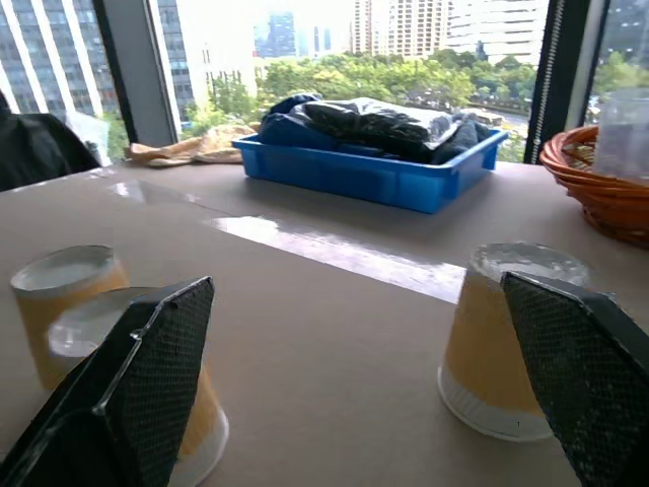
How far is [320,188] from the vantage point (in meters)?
0.561

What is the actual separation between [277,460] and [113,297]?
0.113 m

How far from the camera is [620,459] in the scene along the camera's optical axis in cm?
6.2

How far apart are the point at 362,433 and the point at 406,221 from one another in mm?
274

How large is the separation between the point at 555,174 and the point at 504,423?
1.061ft

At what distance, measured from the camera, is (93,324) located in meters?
0.170

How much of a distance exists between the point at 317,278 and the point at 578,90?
0.670 m

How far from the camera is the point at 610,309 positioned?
71 millimetres

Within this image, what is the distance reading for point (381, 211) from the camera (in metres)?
0.474

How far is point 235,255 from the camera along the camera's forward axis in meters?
0.402

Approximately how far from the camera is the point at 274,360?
0.263 metres

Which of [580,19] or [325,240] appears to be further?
[580,19]

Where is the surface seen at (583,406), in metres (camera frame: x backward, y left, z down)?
(-0.070, -0.047, 0.029)

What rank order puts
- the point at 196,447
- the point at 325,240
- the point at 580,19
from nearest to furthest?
the point at 196,447 → the point at 325,240 → the point at 580,19

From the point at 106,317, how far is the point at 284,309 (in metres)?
0.154

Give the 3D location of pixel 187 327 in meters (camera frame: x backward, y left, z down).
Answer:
(-0.083, 0.027, 0.017)

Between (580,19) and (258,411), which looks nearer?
(258,411)

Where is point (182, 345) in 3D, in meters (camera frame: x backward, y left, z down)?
(-0.080, 0.027, 0.020)

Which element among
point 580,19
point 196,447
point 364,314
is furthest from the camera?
point 580,19

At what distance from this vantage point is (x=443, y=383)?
23.1 centimetres

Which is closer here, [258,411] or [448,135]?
[258,411]

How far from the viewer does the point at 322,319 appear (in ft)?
0.981

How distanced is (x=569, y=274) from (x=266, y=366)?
0.180 meters
